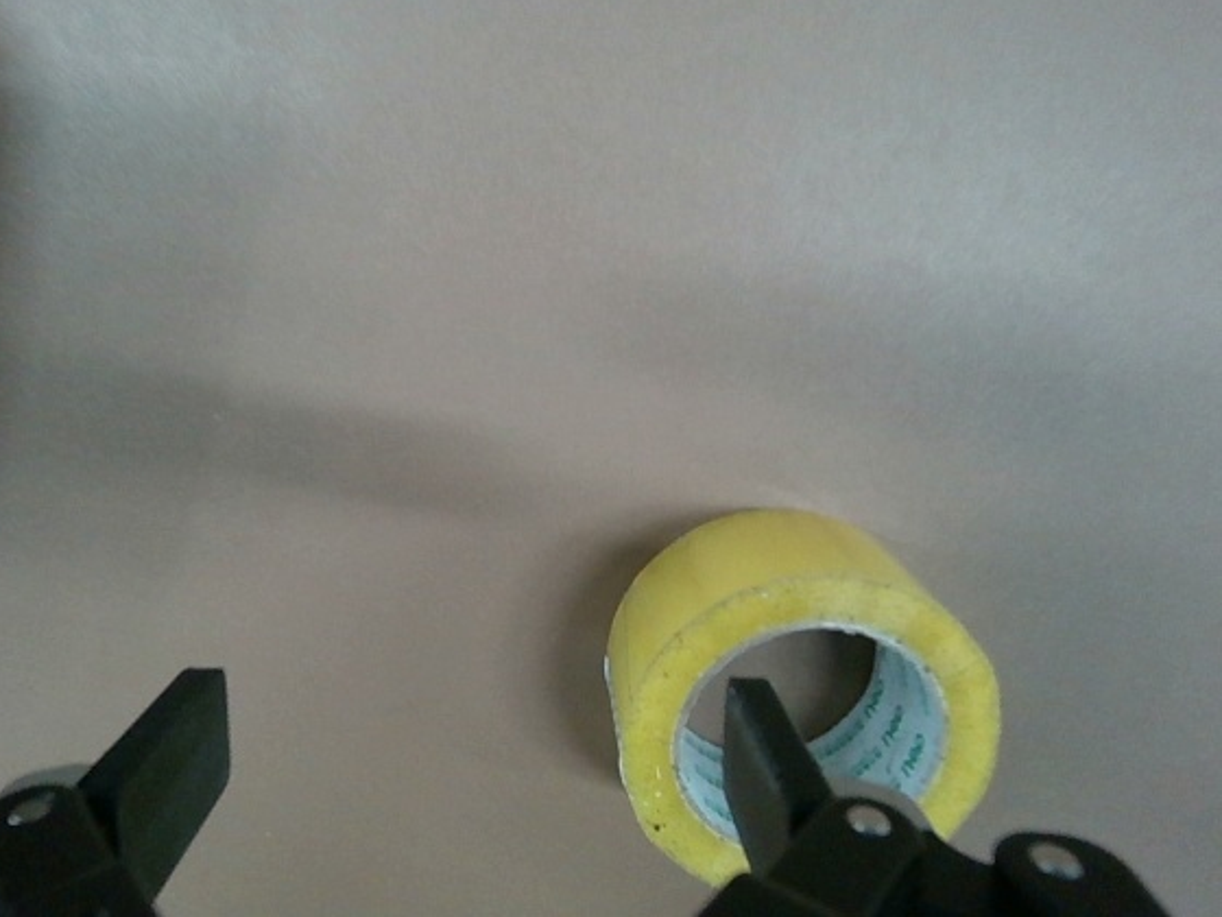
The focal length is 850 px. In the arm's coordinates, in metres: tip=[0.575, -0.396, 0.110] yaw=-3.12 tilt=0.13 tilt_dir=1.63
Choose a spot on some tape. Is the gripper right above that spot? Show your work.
Tape: at (764, 579)
Spot straight below the gripper: (497, 518)
Offset right in the image: about 0.076 m
Offset up in the image: about -0.004 m
Image right, in the arm's axes = (cos(yaw), sin(yaw)) = (cos(-3.12), sin(-3.12)) = (-1.000, -0.022)
Image up, in the arm's axes = (-sin(yaw), cos(yaw)) = (0.022, -1.000)
Move = offset right * image right + offset up * image up = 0.076 * (-1.000, -0.022) + (-0.004) * (0.022, -1.000) = (-0.076, 0.002) m
New position = tip + move = (0.575, -0.396) + (-0.076, 0.002) = (0.499, -0.394) m
Length of the move = sqrt((-0.076)^2 + 0.002^2) = 0.076 m
Lined up (within 0.02 m)? 0.076 >= 0.02, so no
